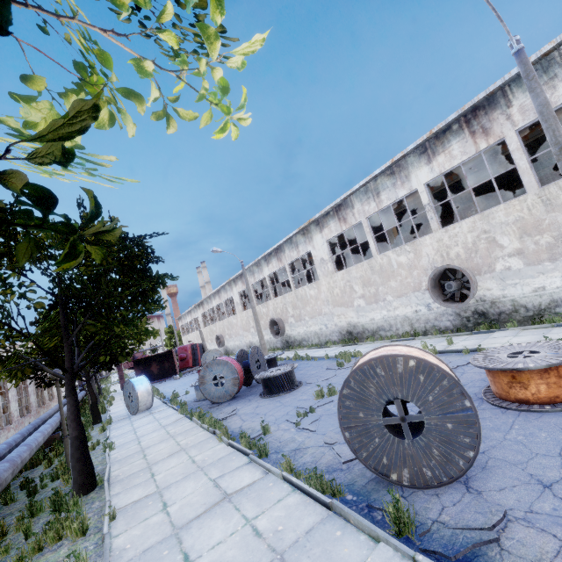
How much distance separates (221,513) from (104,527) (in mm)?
2421

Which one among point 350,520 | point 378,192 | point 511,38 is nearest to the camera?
point 350,520

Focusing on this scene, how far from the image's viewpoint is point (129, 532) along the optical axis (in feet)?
17.4

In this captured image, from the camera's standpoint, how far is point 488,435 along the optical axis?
5.26 metres

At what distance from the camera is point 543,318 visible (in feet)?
38.5

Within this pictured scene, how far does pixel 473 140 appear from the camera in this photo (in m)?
12.8

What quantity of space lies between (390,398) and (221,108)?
4.60m

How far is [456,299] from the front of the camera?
48.4 feet

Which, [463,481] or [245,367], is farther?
[245,367]

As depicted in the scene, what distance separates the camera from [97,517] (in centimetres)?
616

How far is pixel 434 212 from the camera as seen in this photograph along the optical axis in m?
14.8

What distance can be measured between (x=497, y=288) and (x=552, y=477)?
11200mm

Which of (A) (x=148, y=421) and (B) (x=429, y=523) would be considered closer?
(B) (x=429, y=523)

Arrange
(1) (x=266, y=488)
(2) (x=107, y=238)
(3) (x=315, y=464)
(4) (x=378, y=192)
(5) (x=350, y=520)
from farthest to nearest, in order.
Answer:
1. (4) (x=378, y=192)
2. (3) (x=315, y=464)
3. (1) (x=266, y=488)
4. (5) (x=350, y=520)
5. (2) (x=107, y=238)

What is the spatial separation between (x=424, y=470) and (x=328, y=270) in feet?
59.3

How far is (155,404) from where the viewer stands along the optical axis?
18172 millimetres

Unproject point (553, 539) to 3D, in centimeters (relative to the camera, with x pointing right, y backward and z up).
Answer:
(298, -307, -283)

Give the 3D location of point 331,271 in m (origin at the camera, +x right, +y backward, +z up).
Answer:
(3.90, -21.72, 0.71)

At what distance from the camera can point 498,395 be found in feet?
21.0

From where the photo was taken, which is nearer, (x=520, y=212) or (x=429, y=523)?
(x=429, y=523)

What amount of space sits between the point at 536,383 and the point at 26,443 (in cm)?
1518

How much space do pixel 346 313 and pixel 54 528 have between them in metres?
18.3

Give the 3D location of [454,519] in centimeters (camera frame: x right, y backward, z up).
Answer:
(225, -365, -310)
